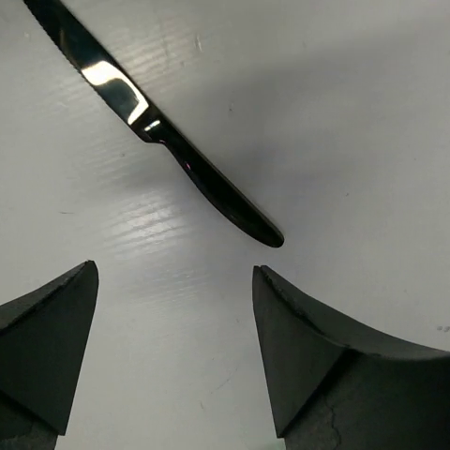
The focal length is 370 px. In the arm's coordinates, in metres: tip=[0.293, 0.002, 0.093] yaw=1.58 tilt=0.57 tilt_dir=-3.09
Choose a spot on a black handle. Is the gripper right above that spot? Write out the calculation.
Black handle: at (211, 182)
Going straight down, the gripper lands at: (183, 214)
Error right in the image ≈ 0.016 m
Error up in the image ≈ 0.022 m
Image right, in the arm's axes = (cos(yaw), sin(yaw)) = (cos(1.58), sin(1.58)) = (-0.009, 1.000)
Image up, in the arm's axes = (-sin(yaw), cos(yaw)) = (-1.000, -0.009)
Move = error right × image right + error up × image up = 0.016 × (-0.009, 1.000) + 0.022 × (-1.000, -0.009) = (-0.022, 0.016) m
Target = tip + move = (0.293, 0.002) + (-0.022, 0.016) = (0.271, 0.018) m
Distance to move = √((-0.022)² + 0.016²) = 0.027 m
Lined up (within 0.02 m)? 0.027 ≥ 0.02, so no
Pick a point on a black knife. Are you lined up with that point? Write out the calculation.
Black knife: at (90, 58)
Going straight down, the gripper lands at: (183, 214)
Error right in the image ≈ -0.051 m
Error up in the image ≈ 0.089 m
Image right, in the arm's axes = (cos(yaw), sin(yaw)) = (cos(1.58), sin(1.58)) = (-0.009, 1.000)
Image up, in the arm's axes = (-sin(yaw), cos(yaw)) = (-1.000, -0.009)
Move = error right × image right + error up × image up = -0.051 × (-0.009, 1.000) + 0.089 × (-1.000, -0.009) = (-0.089, -0.052) m
Target = tip + move = (0.293, 0.002) + (-0.089, -0.052) = (0.204, -0.050) m
Distance to move = √((-0.089)² + (-0.052)²) = 0.103 m
Lined up (within 0.02 m)? 0.103 ≥ 0.02, so no
